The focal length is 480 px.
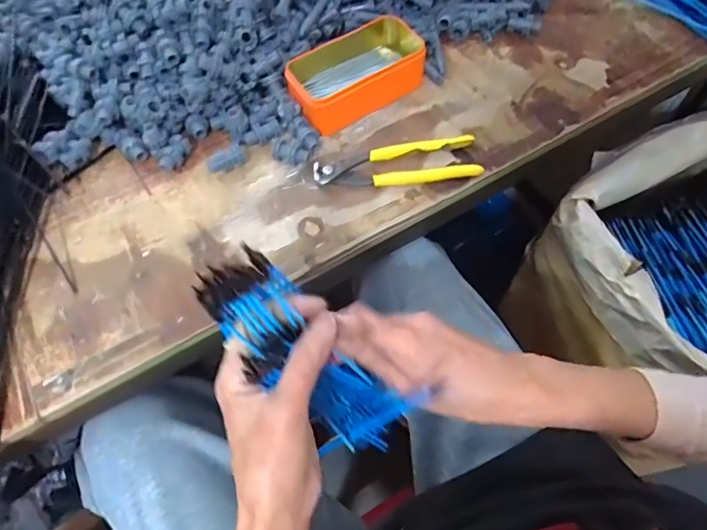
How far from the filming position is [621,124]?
0.796 m

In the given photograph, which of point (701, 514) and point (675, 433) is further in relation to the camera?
point (701, 514)

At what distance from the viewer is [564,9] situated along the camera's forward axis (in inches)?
23.38

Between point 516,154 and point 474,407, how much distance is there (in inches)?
11.03

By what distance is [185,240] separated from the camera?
1.537 ft

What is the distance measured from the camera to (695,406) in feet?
1.104

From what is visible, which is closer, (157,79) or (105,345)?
(105,345)

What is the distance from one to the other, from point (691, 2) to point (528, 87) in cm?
19.7

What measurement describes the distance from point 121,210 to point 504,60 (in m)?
0.450

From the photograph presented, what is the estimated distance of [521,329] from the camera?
0.703 meters

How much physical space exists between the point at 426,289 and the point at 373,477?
0.675 metres

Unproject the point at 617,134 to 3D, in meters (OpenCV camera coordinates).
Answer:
(0.447, -0.221, 0.814)

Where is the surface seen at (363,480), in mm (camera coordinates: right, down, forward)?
(21, 452, 1005)

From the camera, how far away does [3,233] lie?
1.469ft

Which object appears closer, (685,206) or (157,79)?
(157,79)

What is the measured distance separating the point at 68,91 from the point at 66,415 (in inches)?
12.95

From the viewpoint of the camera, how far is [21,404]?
0.400 meters

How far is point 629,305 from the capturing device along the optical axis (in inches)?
18.68

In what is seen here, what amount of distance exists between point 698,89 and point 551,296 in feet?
1.206

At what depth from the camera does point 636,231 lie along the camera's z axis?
57.0cm

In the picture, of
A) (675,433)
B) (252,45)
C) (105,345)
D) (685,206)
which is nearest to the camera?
(675,433)

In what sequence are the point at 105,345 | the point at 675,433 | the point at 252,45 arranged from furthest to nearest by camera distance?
1. the point at 252,45
2. the point at 105,345
3. the point at 675,433

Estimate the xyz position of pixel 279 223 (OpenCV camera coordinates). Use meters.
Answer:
(-0.072, -0.041, 0.469)
